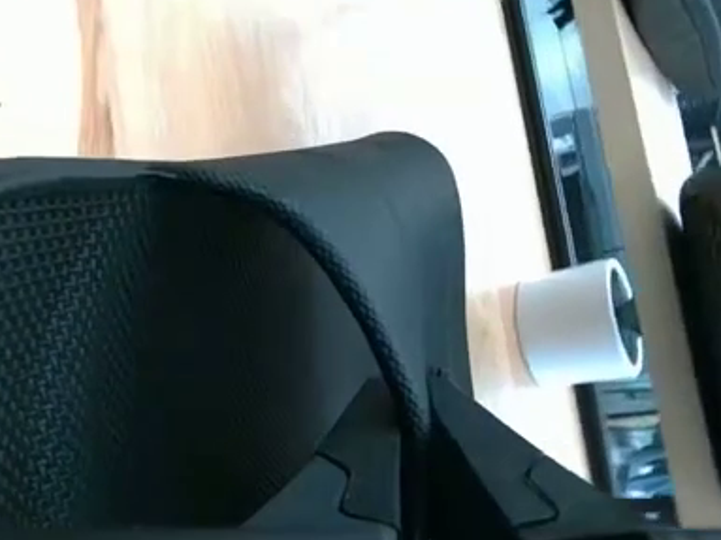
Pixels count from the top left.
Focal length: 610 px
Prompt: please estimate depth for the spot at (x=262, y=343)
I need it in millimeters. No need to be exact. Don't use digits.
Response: one hundred twenty-four millimetres

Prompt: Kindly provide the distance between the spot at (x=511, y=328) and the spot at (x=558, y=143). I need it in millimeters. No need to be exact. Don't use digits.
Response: two hundred seventy-six millimetres

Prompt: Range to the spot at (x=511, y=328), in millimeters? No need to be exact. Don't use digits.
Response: four hundred ninety-two millimetres

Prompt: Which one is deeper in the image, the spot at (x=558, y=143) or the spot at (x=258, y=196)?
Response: the spot at (x=558, y=143)

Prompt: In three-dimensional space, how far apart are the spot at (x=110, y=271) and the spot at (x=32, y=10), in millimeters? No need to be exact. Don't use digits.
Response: one hundred thirty-eight millimetres

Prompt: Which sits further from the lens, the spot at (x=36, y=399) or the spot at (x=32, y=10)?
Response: the spot at (x=32, y=10)

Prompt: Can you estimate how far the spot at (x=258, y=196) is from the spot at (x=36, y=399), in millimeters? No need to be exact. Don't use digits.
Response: forty-seven millimetres

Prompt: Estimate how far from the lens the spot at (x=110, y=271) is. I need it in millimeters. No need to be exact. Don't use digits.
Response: one hundred millimetres

